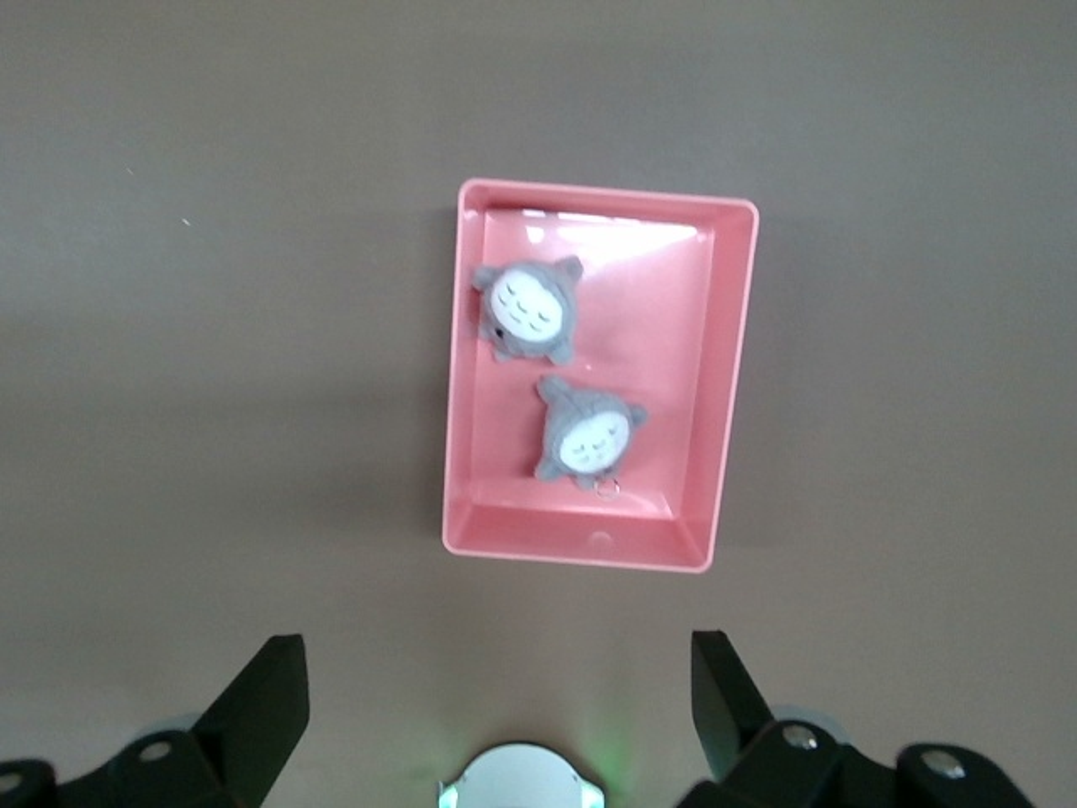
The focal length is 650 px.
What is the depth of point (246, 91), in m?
0.601
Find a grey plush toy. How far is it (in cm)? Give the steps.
Pixel: (529, 295)
Opposite edges: (526, 261), (535, 358)
Apparent size = √((535 - 526)² + (358 - 261)²) = 97 px
Physical size ≈ 8.7 cm
Depth = focal length × physical size / apparent size = 650 × 8.7 / 97 = 58.3 cm
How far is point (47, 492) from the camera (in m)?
0.685
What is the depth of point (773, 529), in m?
0.673
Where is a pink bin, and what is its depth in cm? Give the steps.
Pixel: (667, 260)
Opposite edges: (451, 365), (733, 387)
Apparent size = √((733 - 451)² + (387 - 365)²) = 283 px
Physical size ≈ 24.5 cm
Depth = focal length × physical size / apparent size = 650 × 24.5 / 283 = 56.3 cm
